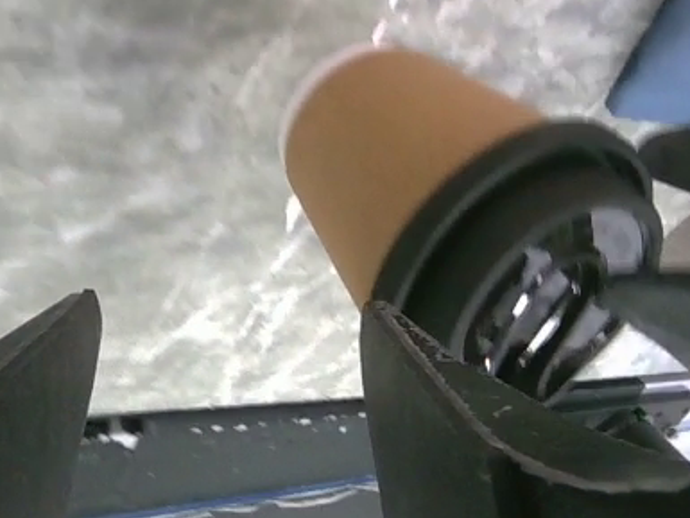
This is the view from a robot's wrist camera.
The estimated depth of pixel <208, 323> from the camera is 0.291 m.
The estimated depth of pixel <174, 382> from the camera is 0.305 m.
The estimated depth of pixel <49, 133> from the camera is 0.204 m.
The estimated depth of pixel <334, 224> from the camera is 0.213 m.
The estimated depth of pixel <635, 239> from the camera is 0.194 m.
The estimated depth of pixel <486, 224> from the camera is 0.179 m.
